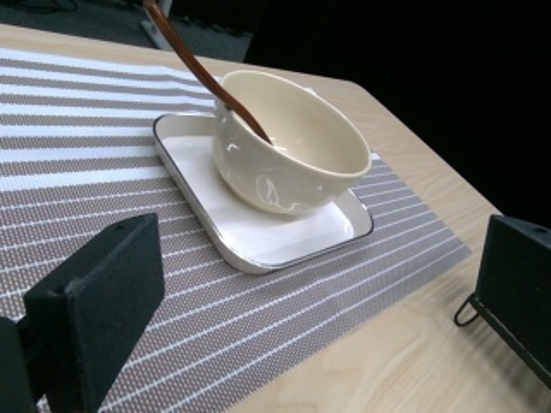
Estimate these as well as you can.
**Question:** What depth does the camera see pixel x=185, y=286 at? A rough figure will do.
**Answer:** 21 cm.

**Question:** How far is it from pixel x=102, y=162 over to the white square tray at x=266, y=238? A rough figure will do.
**Answer:** 12 cm.

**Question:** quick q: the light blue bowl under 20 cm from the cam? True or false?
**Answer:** No light blue bowl in view, so I can't say.

**Question:** whether pixel x=266, y=327 is farther from the viewer than pixel x=135, y=393
True or false?
**Answer:** True.

**Question:** Where in the image do you see a striped placemat, and how far from the camera (in cm)?
**Answer:** x=26, y=172, 22 cm

**Question:** Distance, the brown wooden spoon at x=198, y=69 to pixel x=407, y=386? A rough figure will do.
**Answer:** 22 cm.

